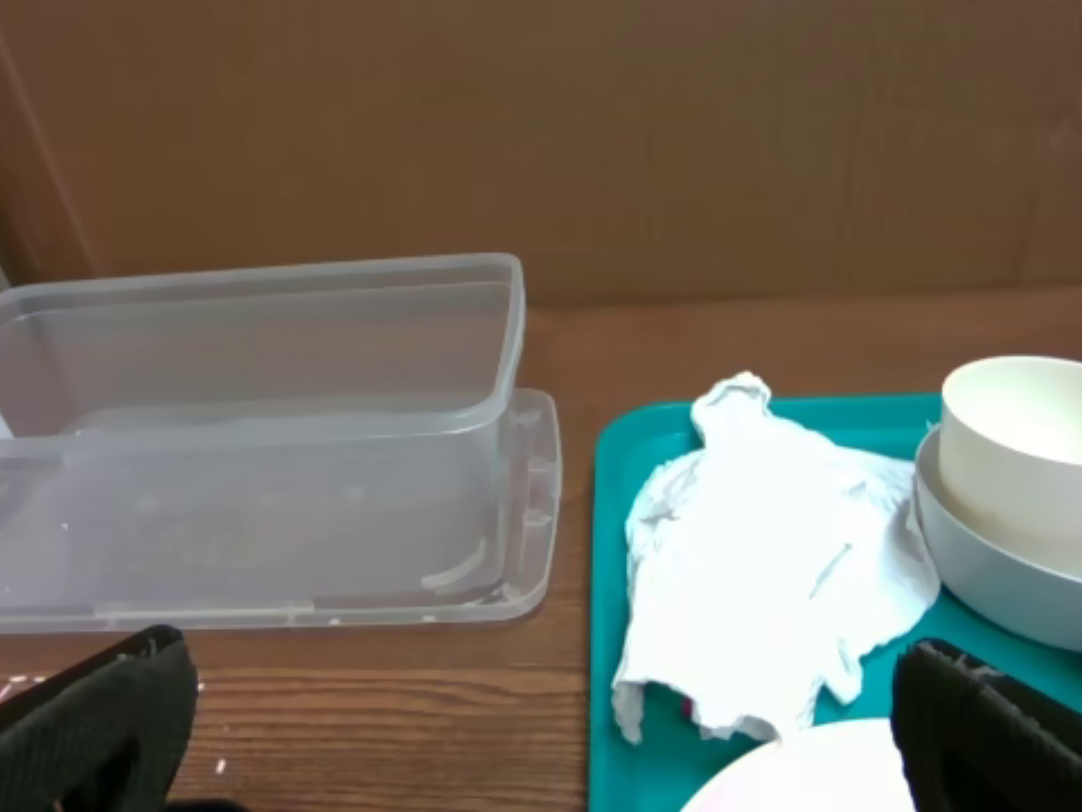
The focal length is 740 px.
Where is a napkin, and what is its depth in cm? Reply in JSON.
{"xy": [783, 578], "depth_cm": 30.1}
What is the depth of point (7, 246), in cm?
64.6
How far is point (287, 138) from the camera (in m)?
0.568
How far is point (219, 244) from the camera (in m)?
0.623
